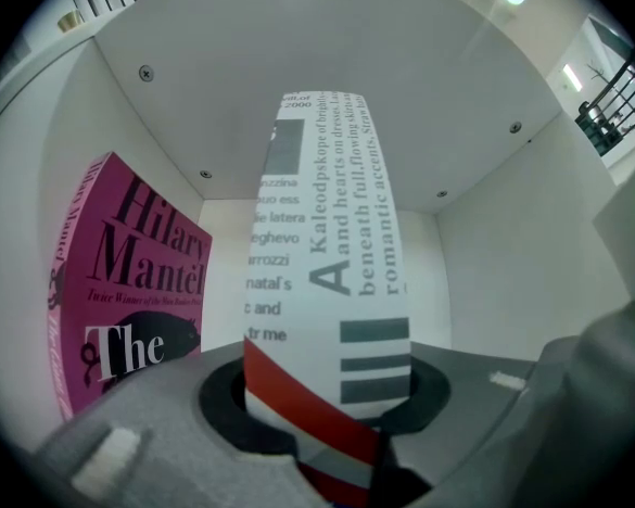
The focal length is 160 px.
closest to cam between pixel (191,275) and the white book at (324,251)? white book at (324,251)
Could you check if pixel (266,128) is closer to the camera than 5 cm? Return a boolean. false
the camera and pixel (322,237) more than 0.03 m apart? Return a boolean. true
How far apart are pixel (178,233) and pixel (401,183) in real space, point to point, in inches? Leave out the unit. 10.2
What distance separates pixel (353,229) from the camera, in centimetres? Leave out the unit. 6.6
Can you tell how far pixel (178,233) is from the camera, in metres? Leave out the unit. 0.136
